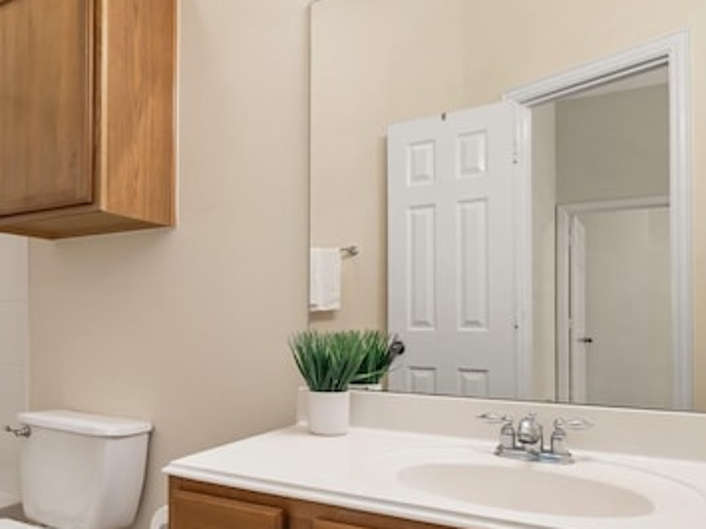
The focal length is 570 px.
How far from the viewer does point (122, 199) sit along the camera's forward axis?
1.55 metres

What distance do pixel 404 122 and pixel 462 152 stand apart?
0.17 metres

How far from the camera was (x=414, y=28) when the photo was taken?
1.48m

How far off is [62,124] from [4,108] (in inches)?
11.0

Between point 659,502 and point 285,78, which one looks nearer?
point 659,502

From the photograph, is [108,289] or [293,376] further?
[108,289]

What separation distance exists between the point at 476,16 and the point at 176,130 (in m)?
0.91

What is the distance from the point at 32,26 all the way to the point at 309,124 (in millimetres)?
858

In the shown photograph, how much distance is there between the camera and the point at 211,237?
1670 millimetres

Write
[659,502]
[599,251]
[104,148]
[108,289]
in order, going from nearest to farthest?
[659,502]
[599,251]
[104,148]
[108,289]

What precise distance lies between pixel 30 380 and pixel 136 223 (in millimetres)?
810

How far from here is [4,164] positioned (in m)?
1.64

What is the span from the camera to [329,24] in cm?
157

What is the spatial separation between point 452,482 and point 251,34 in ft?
4.34

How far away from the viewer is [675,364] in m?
1.18

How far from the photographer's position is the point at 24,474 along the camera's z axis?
167cm

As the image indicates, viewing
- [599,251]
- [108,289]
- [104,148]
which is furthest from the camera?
[108,289]

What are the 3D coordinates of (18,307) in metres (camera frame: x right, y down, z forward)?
(-1.26, 0.16, 2.01)

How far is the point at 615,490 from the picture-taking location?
101 centimetres

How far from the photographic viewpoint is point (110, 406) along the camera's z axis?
178 centimetres

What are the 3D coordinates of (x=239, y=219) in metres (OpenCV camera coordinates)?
(-0.33, -0.12, 1.64)

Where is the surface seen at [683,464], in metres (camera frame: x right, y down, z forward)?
(0.62, 0.39, 1.11)
